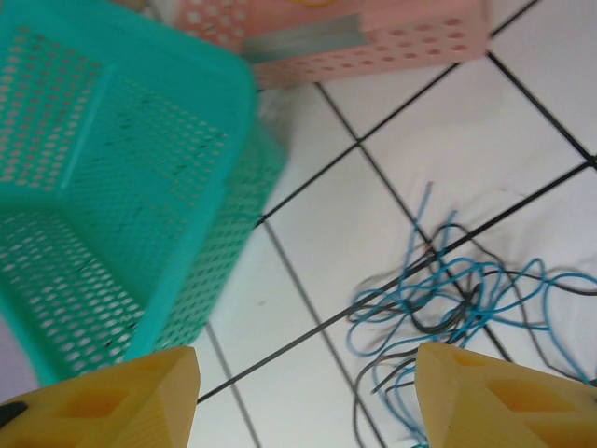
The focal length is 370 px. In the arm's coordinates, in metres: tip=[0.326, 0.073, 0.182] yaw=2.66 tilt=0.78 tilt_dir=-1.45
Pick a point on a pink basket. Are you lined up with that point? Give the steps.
Pink basket: at (409, 33)
Spot straight below the gripper: (435, 313)
Offset right in the picture ≈ 0.009 m (measured parallel to the ground, though from here the point appears left of the landing spot)
Offset up in the picture ≈ 0.160 m
Picture right, in the arm's axes = (cos(yaw), sin(yaw)) = (cos(2.66), sin(2.66)) = (-0.886, 0.463)
Picture up, in the arm's axes = (-sin(yaw), cos(yaw)) = (-0.463, -0.886)
Move = offset right × picture right + offset up × picture up = 0.009 × (-0.886, 0.463) + 0.160 × (-0.463, -0.886) = (-0.082, -0.138) m
Target = tip + move = (0.326, 0.073) + (-0.082, -0.138) = (0.244, -0.065) m
Distance to move = √((-0.082)² + (-0.138)²) = 0.161 m
Lined up (within 0.02 m)? 0.161 ≥ 0.02, so no
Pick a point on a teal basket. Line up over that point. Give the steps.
Teal basket: at (142, 165)
Spot straight below the gripper: (435, 313)
Offset right in the picture ≈ -0.282 m
Offset up in the picture ≈ 0.149 m
Picture right, in the arm's axes = (cos(yaw), sin(yaw)) = (cos(2.66), sin(2.66)) = (-0.886, 0.463)
Picture up, in the arm's axes = (-sin(yaw), cos(yaw)) = (-0.463, -0.886)
Move = offset right × picture right + offset up × picture up = -0.282 × (-0.886, 0.463) + 0.149 × (-0.463, -0.886) = (0.181, -0.263) m
Target = tip + move = (0.326, 0.073) + (0.181, -0.263) = (0.507, -0.190) m
Distance to move = √(0.181² + (-0.263)²) = 0.319 m
Lined up before moving (within 0.02 m)? 0.319 ≥ 0.02, so no
